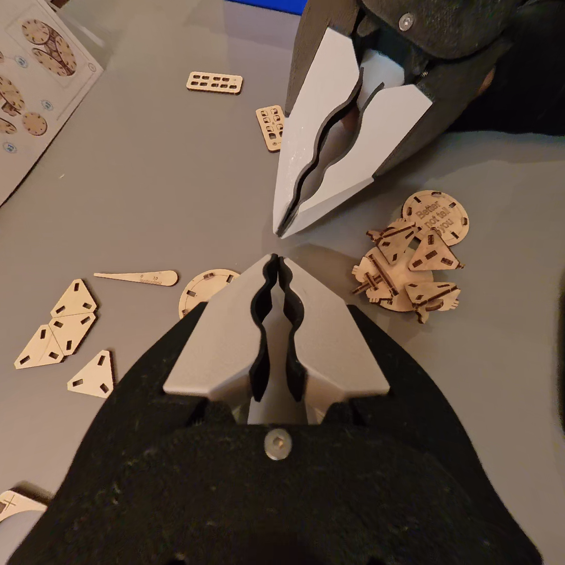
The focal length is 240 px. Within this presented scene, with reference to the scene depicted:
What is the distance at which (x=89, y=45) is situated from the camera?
10.16 inches

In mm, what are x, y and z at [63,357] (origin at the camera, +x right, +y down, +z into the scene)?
(-141, 48, 153)

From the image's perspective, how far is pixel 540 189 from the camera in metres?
0.206

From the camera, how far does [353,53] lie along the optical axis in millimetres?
114

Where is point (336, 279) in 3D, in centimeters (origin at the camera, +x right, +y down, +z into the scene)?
(4.1, -0.2, 17.7)

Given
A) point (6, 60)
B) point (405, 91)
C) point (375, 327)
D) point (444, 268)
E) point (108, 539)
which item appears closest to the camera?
point (108, 539)

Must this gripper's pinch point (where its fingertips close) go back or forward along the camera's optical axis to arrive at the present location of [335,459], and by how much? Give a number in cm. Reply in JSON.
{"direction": "back", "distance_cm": 10.5}

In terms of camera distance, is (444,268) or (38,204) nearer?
(444,268)

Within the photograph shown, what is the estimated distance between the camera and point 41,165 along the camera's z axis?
0.675 feet

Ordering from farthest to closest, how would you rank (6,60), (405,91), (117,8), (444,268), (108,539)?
(117,8) > (6,60) > (444,268) > (405,91) > (108,539)

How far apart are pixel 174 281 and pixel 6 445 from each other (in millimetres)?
131

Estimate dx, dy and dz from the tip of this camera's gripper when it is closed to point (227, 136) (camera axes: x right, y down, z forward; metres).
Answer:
(-0.052, -0.122, 0.068)

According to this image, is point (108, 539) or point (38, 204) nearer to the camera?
point (108, 539)

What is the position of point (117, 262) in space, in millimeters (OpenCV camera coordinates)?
(-123, -15, 178)

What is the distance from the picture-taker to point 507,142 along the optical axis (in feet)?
0.729

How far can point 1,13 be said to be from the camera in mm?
181

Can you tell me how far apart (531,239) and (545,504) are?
0.177m

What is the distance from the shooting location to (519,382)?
6.09 inches

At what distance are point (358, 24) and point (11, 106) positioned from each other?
0.265 m

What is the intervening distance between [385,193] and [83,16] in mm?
400

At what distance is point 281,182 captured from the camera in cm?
14.1

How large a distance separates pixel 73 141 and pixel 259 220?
0.189 metres

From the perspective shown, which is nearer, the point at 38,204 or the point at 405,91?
the point at 405,91

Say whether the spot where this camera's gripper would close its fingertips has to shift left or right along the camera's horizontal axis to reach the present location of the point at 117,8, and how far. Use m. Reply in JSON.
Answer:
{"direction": "left", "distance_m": 0.195}

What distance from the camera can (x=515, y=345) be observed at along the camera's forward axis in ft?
0.533

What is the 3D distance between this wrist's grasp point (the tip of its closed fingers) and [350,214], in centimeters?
8.2

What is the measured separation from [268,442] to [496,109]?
308 millimetres
